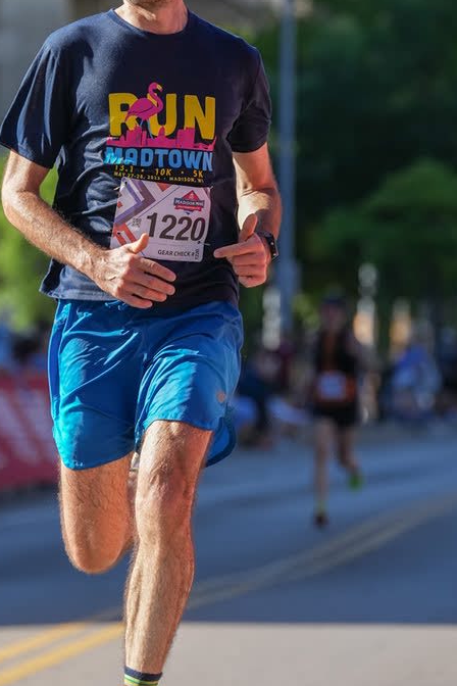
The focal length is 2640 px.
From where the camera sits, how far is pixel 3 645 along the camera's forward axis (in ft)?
41.9

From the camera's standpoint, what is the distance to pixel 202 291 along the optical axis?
22.5 feet

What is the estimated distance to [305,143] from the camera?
64.9 m

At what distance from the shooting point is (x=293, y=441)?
42.0 metres

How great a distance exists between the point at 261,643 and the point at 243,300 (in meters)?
54.6

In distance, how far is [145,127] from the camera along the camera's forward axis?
22.3 feet

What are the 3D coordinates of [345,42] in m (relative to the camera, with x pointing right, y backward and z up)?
(2.80, -63.54, 7.22)

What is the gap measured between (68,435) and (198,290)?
505 millimetres

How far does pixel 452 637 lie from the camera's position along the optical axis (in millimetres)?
12777

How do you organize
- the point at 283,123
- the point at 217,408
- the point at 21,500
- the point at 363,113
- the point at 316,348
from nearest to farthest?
the point at 217,408
the point at 316,348
the point at 21,500
the point at 283,123
the point at 363,113

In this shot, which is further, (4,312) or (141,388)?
(4,312)

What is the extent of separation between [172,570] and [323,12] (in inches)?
2423

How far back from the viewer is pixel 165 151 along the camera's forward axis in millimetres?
6791

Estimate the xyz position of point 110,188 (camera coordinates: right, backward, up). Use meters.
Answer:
(-0.30, -6.80, 0.40)

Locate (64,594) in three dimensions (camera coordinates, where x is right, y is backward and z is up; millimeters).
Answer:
(-964, -15511, -1480)

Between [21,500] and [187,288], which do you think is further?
[21,500]

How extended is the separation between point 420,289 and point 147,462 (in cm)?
5766

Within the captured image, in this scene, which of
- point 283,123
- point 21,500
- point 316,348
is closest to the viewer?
point 316,348

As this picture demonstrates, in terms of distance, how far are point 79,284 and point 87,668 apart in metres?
5.18

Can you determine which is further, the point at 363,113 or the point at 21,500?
the point at 363,113

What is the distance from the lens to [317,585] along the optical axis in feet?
52.2

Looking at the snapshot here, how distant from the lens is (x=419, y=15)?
63.4 metres

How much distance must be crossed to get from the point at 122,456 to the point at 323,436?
48.7 feet
